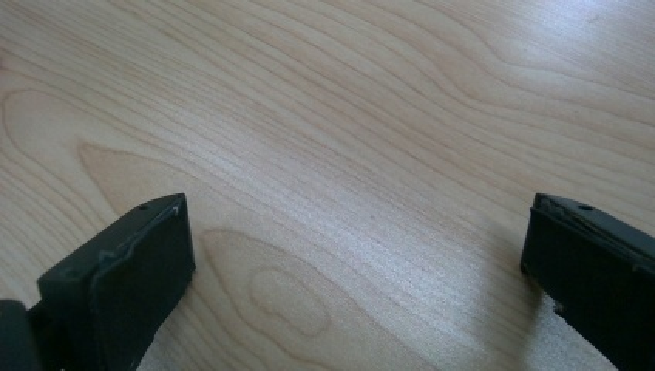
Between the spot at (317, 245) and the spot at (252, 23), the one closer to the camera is the spot at (317, 245).
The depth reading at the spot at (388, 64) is 13.1 cm.
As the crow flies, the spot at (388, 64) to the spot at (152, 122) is 9.1 cm.
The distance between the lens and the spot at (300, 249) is 9.9 cm.
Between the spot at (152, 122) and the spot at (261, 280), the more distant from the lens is the spot at (152, 122).
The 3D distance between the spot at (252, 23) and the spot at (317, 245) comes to 10.0 cm.
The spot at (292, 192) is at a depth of 10.7 cm.
